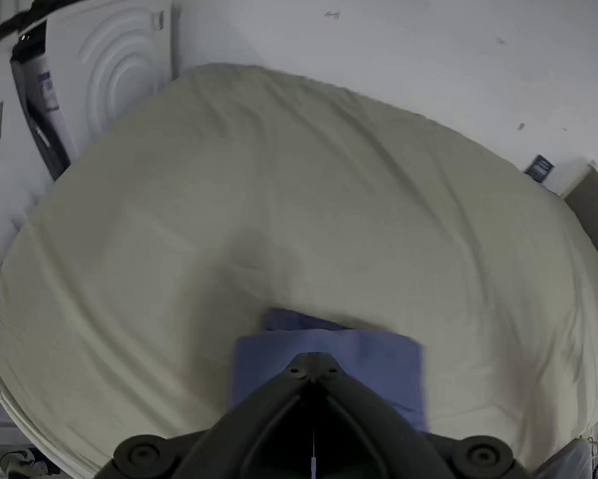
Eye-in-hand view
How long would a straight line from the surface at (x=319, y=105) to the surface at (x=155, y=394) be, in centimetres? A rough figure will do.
77 centimetres

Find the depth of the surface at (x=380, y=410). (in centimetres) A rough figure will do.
6 centimetres

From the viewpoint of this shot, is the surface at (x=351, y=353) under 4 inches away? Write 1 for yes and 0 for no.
0

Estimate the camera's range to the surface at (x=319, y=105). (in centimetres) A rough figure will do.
67 centimetres

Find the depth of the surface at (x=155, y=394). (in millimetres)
206 millimetres

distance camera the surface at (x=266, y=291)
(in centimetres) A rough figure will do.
31 centimetres

